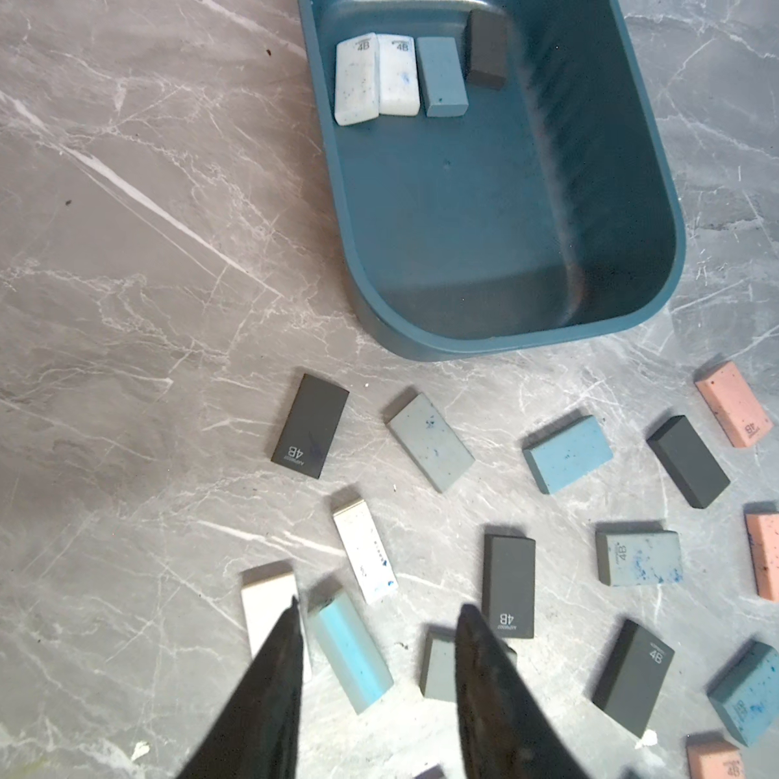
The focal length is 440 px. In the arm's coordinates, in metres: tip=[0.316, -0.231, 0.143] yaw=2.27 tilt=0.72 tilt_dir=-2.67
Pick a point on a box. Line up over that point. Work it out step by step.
Box: pixel (446, 345)
Where the gripper would land: (334, 550)
Error right in the image ≈ 0.038 m
Error up in the image ≈ 0.081 m
Image right, in the arm's axes = (cos(yaw), sin(yaw)) = (cos(2.27), sin(2.27)) = (-0.644, 0.765)
Image up, in the arm's axes = (-sin(yaw), cos(yaw)) = (-0.765, -0.644)
Move = error right · image right + error up · image up = 0.038 · (-0.644, 0.765) + 0.081 · (-0.765, -0.644) = (-0.086, -0.023) m
Goal = tip + move = (0.316, -0.231) + (-0.086, -0.023) = (0.230, -0.254) m
Distance to move = √((-0.086)² + (-0.023)²) = 0.089 m
Lined up before the move (within 0.02 m)? 0.089 ≥ 0.02, so no
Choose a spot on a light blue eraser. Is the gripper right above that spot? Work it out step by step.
Light blue eraser: pixel (352, 647)
Where the gripper would land: (334, 550)
Error right in the image ≈ 0.008 m
Error up in the image ≈ -0.038 m
Image right, in the arm's axes = (cos(yaw), sin(yaw)) = (cos(2.27), sin(2.27)) = (-0.644, 0.765)
Image up, in the arm's axes = (-sin(yaw), cos(yaw)) = (-0.765, -0.644)
Move = error right · image right + error up · image up = 0.008 · (-0.644, 0.765) + (-0.038) · (-0.765, -0.644) = (0.024, 0.031) m
Goal = tip + move = (0.316, -0.231) + (0.024, 0.031) = (0.340, -0.200) m
Distance to move = √(0.024² + 0.031²) = 0.039 m
Lined up (within 0.02 m)? 0.039 ≥ 0.02, so no
